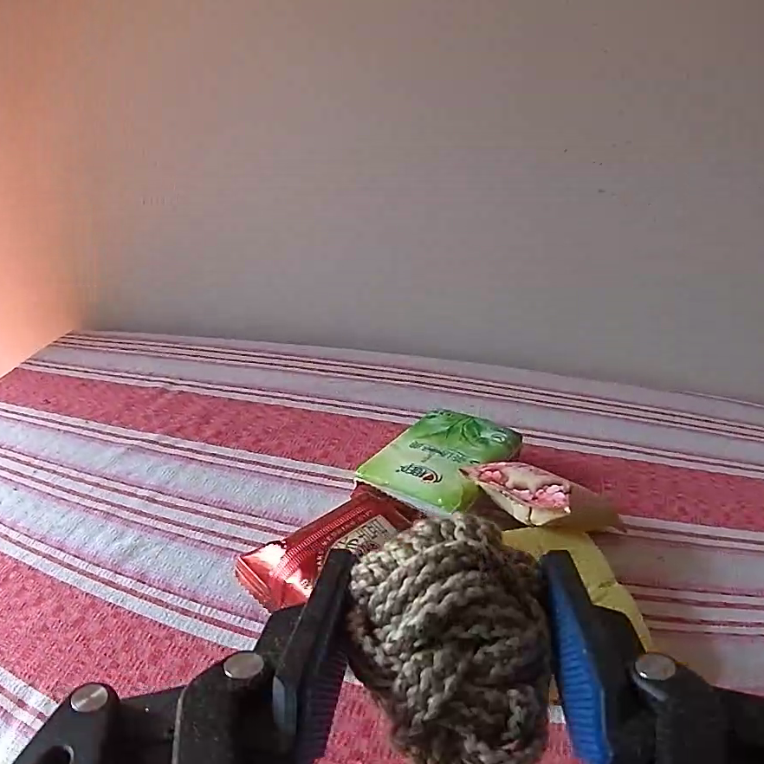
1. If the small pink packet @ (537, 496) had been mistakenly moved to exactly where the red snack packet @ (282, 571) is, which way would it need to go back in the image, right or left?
right
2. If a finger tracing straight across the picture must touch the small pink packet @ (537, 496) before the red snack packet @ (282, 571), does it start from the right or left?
right
